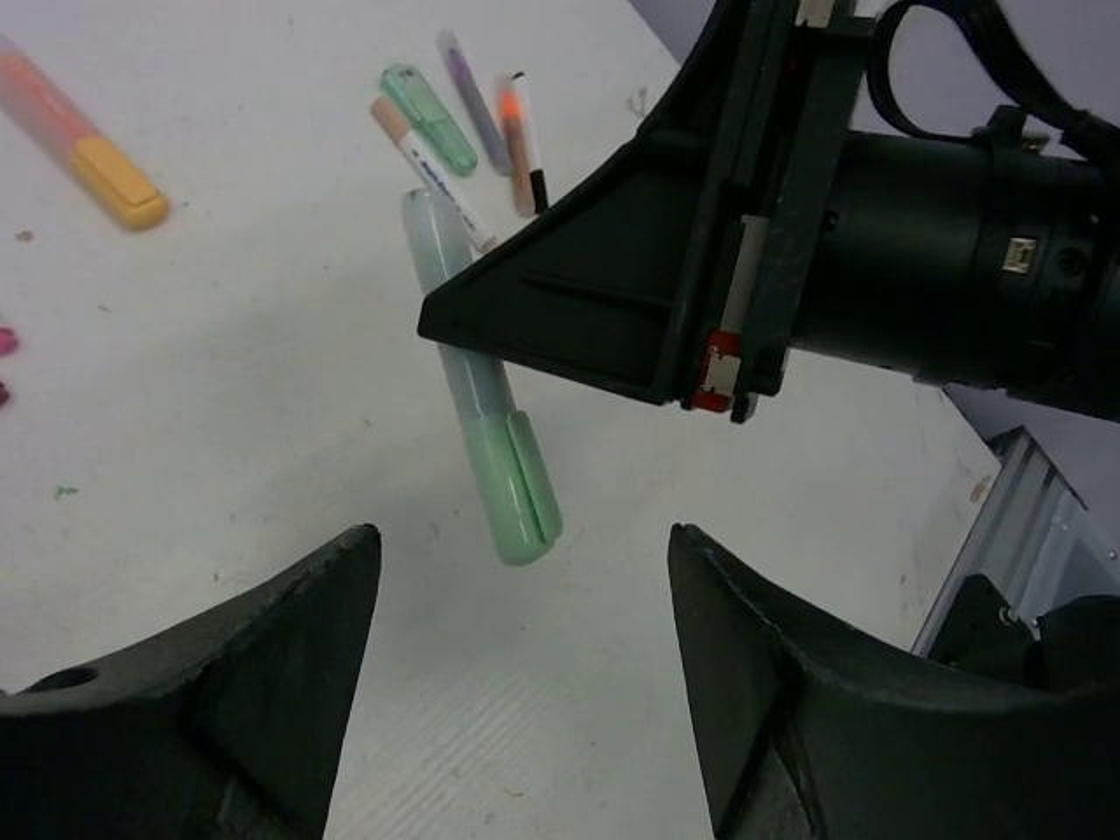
the yellow-orange pen cap at pixel (107, 174) width (real):
2.3 cm
viewer distance to the pale green highlighter:
19.7 cm
the yellow-orange pen cap at pixel (107, 174) distance to camera:
32.2 cm
